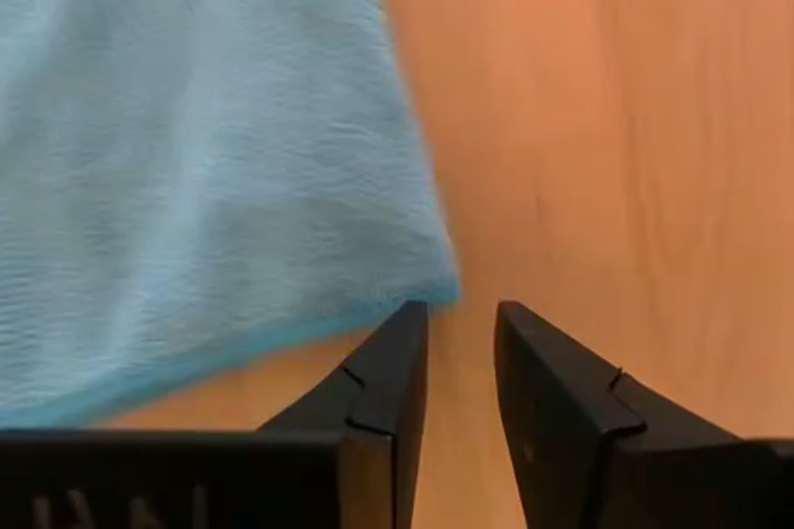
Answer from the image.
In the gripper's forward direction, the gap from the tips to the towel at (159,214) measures 1.4 cm.
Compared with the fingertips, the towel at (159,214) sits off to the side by 6.5 cm left.
